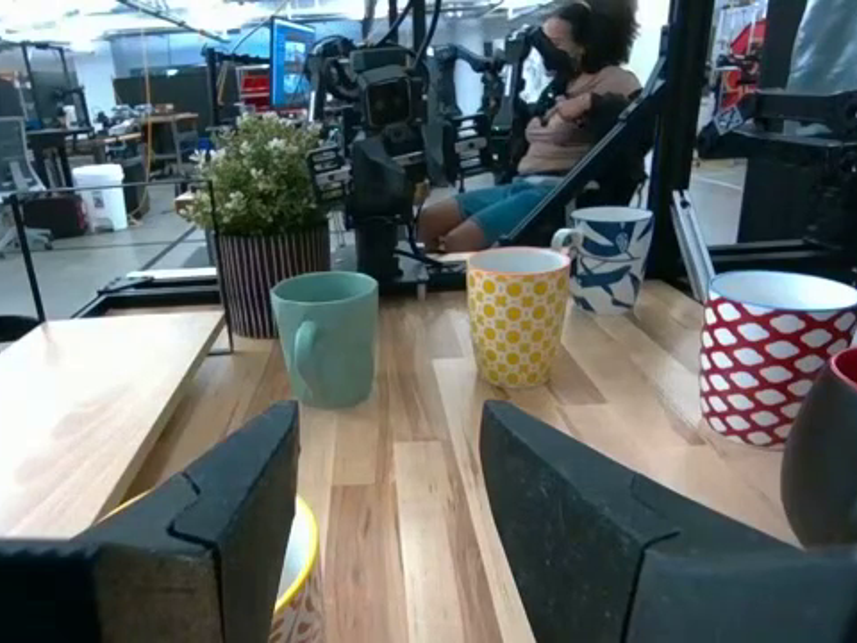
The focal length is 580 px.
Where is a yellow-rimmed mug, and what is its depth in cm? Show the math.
Position in the image: (516, 275)
Edges: (470, 317), (563, 317)
Span in pixels = 563 - 470 = 93 px
Physical span ≈ 7.5 cm
Depth = focal length × physical span / span in pixels = 580 × 7.5 / 93 = 46.8 cm
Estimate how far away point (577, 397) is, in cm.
46.8
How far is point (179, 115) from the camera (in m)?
4.660
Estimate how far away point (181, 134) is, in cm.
471.5
